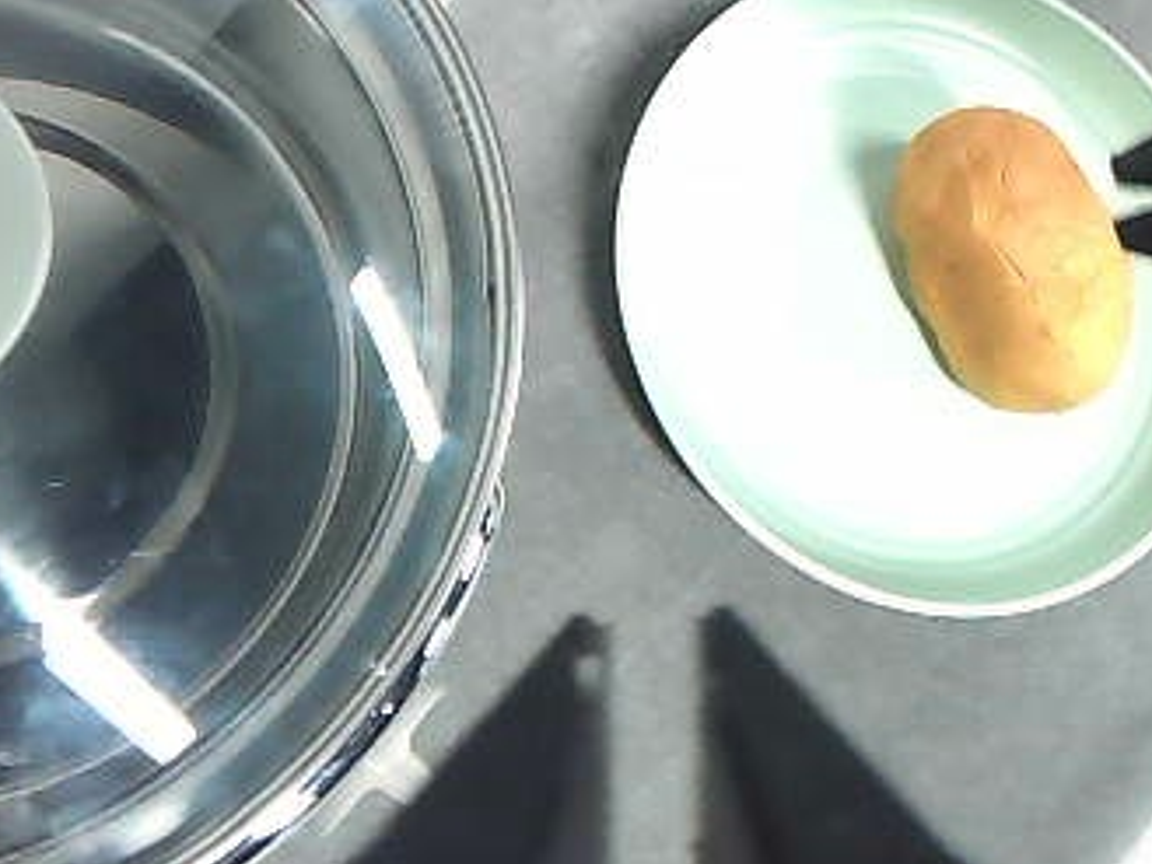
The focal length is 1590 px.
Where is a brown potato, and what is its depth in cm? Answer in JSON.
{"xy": [1017, 257], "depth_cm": 45.2}
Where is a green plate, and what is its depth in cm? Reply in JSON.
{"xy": [796, 383], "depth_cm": 48.1}
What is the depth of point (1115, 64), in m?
0.515
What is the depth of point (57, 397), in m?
0.391
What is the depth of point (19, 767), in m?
0.334
